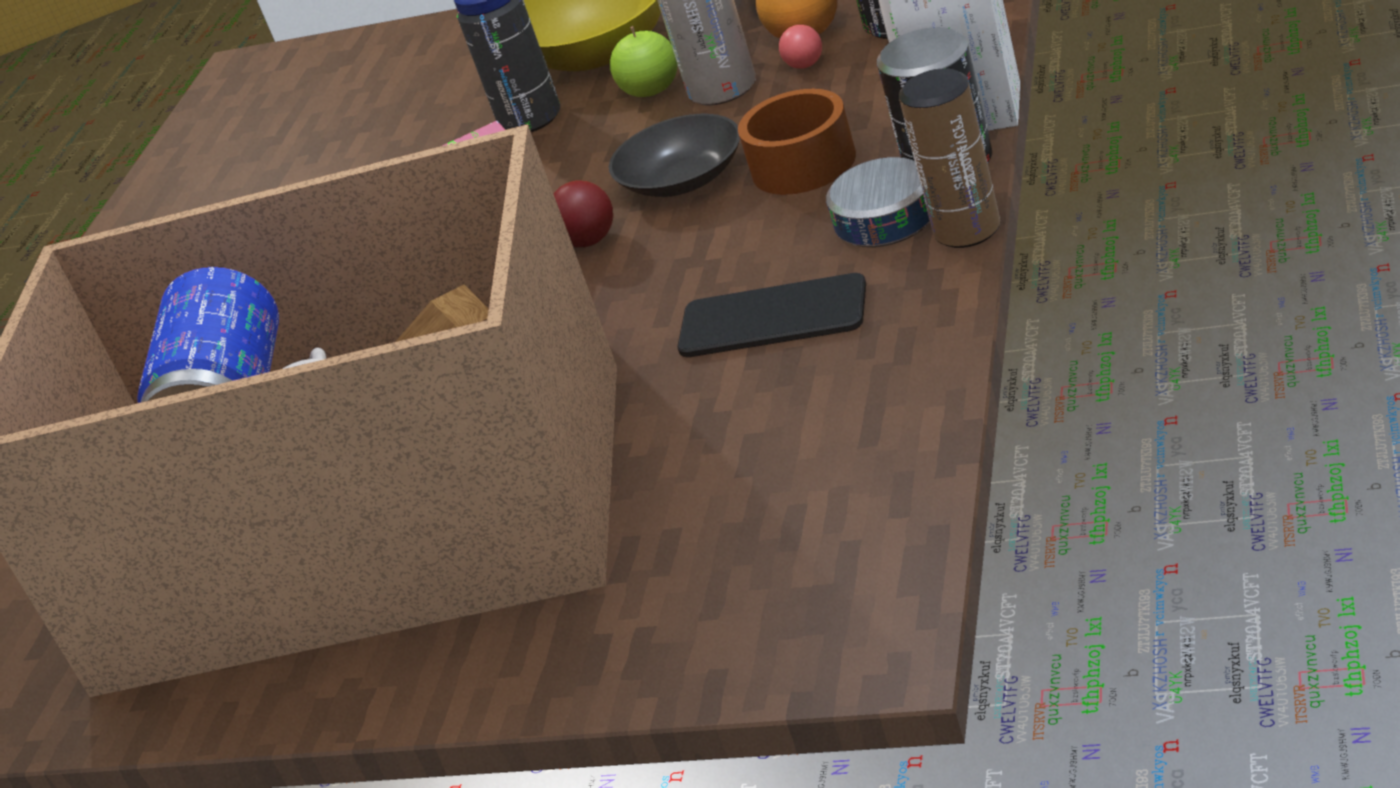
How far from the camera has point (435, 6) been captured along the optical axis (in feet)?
10.17

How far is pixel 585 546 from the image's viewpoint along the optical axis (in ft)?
4.63

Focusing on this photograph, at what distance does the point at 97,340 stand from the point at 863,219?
23.50 inches

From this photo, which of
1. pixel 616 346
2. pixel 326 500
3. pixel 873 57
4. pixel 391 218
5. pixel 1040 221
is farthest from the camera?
pixel 1040 221

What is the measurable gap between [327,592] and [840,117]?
617mm

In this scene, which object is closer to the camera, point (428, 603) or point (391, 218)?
point (428, 603)

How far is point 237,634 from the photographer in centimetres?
145.5

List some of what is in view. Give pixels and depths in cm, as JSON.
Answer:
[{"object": "ball", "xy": [584, 212], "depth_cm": 176.5}]

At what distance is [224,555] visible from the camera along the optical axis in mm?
1414

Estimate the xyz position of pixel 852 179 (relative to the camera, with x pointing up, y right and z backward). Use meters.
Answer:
(0.173, 0.123, -1.701)

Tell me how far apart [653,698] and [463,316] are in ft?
1.01

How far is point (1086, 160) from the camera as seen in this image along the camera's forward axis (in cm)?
323.2

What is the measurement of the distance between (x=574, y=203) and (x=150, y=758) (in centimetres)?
59.5

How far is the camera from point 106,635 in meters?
1.46

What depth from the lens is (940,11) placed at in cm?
171.2

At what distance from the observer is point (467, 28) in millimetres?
1944

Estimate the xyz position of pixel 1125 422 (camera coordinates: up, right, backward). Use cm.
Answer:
(-3.6, 54.4, -270.4)

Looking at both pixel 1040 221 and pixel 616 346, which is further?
pixel 1040 221
